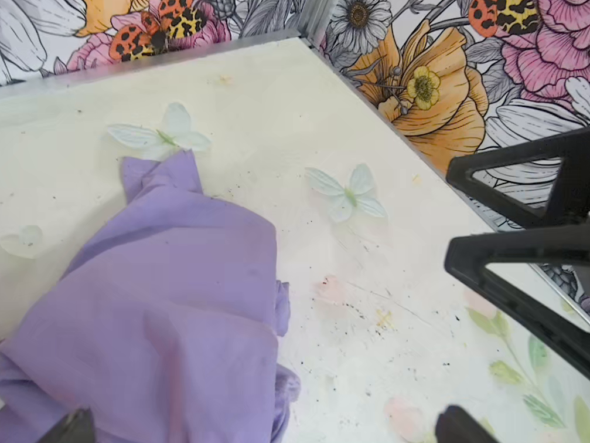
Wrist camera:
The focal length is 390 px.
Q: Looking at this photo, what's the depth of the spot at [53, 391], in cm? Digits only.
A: 23.0
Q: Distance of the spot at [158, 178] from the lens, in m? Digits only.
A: 0.388
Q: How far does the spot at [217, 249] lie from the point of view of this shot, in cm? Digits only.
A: 32.5
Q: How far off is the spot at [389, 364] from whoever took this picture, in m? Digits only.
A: 0.405
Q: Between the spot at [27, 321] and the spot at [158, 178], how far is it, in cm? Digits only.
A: 18.0
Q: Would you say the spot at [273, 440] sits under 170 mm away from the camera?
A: No
